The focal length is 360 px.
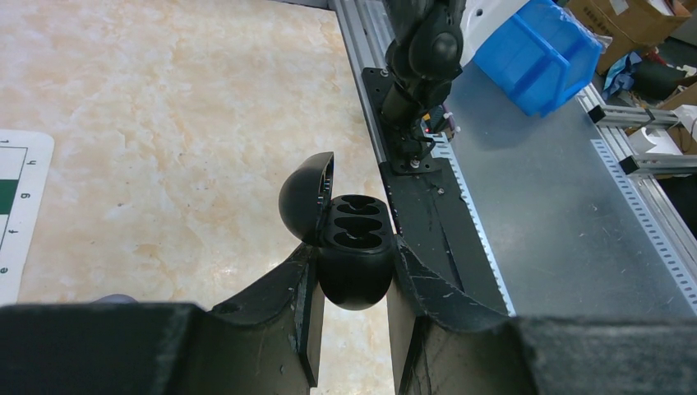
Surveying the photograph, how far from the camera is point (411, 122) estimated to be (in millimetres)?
505

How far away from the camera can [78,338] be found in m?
0.033

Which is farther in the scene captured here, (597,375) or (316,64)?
(316,64)

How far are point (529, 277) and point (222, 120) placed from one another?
453 millimetres

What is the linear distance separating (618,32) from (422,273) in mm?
3313

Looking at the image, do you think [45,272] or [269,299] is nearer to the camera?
[269,299]

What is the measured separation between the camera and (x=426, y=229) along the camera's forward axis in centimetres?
46.3

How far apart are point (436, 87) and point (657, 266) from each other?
0.484 meters

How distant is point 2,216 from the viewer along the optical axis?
1.048ft

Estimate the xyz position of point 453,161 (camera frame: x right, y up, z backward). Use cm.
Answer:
(15.0, 5.4, -53.8)

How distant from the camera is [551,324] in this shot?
0.033m

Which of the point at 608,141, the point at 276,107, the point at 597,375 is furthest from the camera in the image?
the point at 608,141

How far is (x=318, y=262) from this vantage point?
0.366 ft

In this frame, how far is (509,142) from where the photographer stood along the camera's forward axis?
1.982 ft

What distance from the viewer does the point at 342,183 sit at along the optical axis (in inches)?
18.06

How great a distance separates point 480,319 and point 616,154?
0.809m

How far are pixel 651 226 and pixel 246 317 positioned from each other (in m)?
0.774

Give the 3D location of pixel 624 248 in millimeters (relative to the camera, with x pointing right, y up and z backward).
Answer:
(437, -82, -568)

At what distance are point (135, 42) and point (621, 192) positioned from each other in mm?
819

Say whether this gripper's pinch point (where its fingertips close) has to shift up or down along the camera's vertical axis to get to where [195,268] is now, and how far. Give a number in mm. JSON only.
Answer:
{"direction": "down", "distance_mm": 51}

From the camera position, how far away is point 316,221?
106 mm

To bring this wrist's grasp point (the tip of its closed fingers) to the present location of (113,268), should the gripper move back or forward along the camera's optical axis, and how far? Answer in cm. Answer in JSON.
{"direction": "forward", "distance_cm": 17.9}

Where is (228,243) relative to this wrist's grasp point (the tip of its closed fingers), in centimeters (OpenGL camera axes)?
(-13.4, -2.9, -22.6)

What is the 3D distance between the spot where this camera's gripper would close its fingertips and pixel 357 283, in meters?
0.047

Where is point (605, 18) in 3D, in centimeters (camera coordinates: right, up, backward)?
(184.0, 131.1, -257.2)

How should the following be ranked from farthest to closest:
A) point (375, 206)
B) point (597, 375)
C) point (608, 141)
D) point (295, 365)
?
point (608, 141) > point (375, 206) > point (295, 365) > point (597, 375)

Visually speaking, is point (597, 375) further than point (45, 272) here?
No
